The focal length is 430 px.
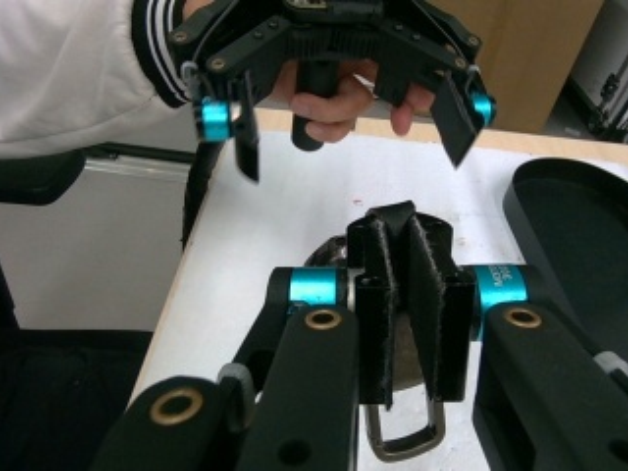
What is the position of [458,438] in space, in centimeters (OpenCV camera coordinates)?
(9.0, 12.7, 25.8)

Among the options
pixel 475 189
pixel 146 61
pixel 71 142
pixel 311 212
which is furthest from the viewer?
pixel 475 189

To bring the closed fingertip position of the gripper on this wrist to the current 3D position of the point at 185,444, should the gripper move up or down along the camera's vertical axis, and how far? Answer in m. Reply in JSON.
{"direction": "down", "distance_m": 0.017}

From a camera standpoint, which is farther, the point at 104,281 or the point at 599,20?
the point at 599,20

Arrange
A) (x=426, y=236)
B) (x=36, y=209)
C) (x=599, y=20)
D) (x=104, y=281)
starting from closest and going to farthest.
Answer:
1. (x=426, y=236)
2. (x=104, y=281)
3. (x=36, y=209)
4. (x=599, y=20)

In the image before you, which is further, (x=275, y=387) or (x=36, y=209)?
(x=36, y=209)

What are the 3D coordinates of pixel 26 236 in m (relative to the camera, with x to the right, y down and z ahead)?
(-0.850, 0.003, 1.341)

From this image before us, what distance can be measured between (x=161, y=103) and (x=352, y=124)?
14.0cm

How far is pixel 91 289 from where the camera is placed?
1.21 meters

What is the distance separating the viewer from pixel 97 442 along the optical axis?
0.39m

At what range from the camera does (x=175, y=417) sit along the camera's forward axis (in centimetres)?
5.4

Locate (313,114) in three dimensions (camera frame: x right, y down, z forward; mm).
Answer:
(0, -75, 267)

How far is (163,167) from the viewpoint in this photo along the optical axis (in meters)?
1.57

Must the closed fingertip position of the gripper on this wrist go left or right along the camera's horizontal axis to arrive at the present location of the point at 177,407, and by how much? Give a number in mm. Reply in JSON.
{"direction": "left", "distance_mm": 36}

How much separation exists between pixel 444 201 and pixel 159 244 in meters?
1.09

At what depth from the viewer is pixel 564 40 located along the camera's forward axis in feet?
5.97

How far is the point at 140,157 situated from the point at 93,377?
128.0 cm

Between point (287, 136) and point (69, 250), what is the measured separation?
3.495 ft

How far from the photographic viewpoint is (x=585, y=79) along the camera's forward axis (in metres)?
2.20

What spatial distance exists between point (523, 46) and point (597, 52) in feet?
2.03

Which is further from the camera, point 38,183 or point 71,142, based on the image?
point 38,183

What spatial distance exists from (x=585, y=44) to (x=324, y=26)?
8.603 feet

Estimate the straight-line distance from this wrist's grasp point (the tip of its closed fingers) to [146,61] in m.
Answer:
0.25

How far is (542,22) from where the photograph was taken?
69.62 inches

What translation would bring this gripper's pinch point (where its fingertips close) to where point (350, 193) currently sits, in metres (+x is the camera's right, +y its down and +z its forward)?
(0.019, -0.049, 0.324)

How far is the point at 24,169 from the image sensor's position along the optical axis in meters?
0.44

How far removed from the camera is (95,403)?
1.370 ft
